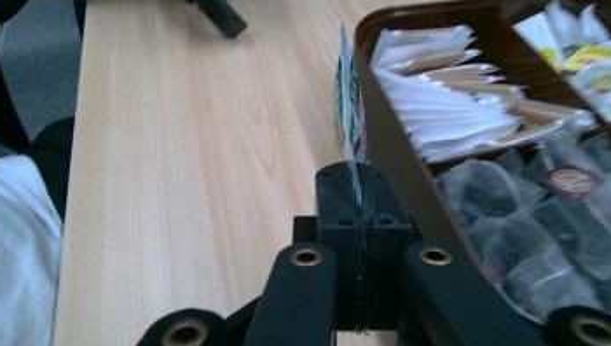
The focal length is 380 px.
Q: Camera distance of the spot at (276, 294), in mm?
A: 61 mm
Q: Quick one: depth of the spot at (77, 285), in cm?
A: 20.6 cm
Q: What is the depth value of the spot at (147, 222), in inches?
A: 9.0 in
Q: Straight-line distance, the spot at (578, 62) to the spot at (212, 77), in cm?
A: 27.5 cm
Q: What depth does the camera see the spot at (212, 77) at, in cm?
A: 30.8 cm
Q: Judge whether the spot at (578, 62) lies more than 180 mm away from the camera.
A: yep
